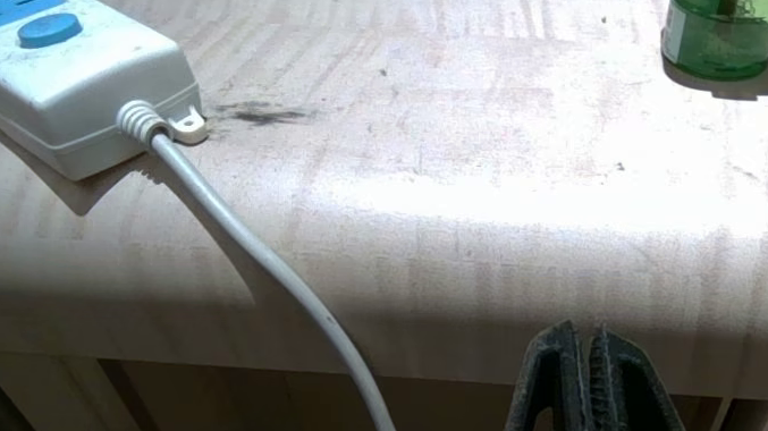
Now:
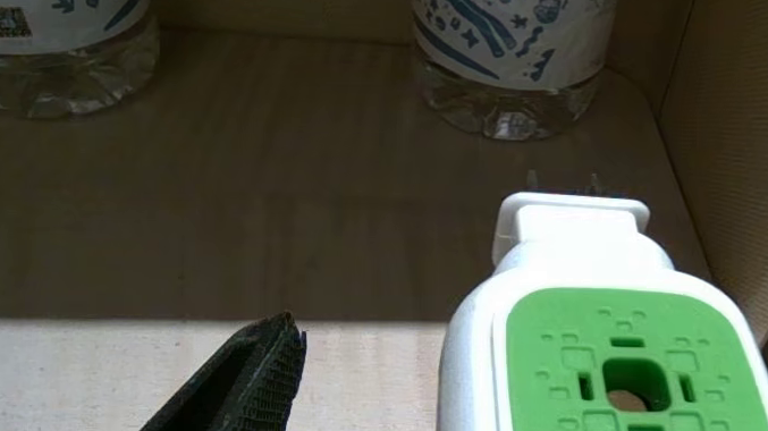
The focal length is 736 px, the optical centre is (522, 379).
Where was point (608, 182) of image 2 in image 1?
out of view
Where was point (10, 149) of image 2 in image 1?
out of view
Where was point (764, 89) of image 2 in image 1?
out of view
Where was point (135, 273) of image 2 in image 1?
out of view
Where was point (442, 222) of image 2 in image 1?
out of view
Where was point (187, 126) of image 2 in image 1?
out of view
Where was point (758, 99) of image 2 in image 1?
out of view
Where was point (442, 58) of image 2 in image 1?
out of view
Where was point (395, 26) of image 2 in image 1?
out of view
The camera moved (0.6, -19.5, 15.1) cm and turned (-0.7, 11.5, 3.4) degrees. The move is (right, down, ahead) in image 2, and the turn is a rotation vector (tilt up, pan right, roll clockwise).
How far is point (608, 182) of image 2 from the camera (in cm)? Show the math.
Same point in image 1: out of view, so can't triangulate
Depth by eye ≈ 25.9 cm
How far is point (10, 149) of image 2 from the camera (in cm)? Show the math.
Same point in image 1: out of view, so can't triangulate
Depth by eye ≈ 22.9 cm
